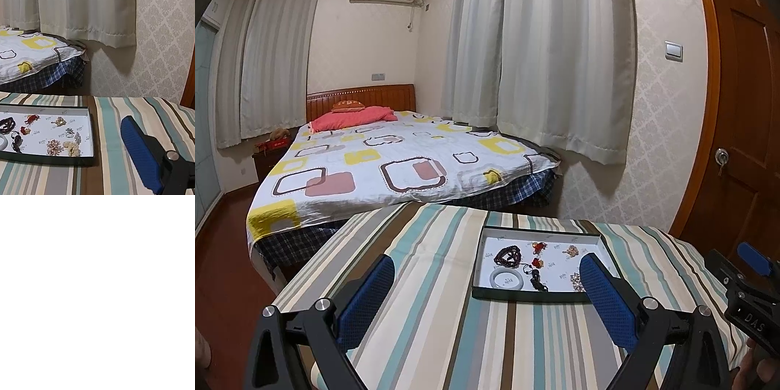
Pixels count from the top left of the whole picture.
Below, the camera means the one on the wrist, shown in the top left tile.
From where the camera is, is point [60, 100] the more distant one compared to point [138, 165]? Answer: yep
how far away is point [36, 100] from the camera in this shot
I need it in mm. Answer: 620 millimeters
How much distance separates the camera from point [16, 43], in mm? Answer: 1139 millimeters
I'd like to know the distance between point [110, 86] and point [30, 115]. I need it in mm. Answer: 754 millimeters
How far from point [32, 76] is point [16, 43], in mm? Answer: 362 millimeters
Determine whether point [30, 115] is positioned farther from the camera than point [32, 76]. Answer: nope
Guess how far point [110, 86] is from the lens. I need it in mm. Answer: 1222 millimeters
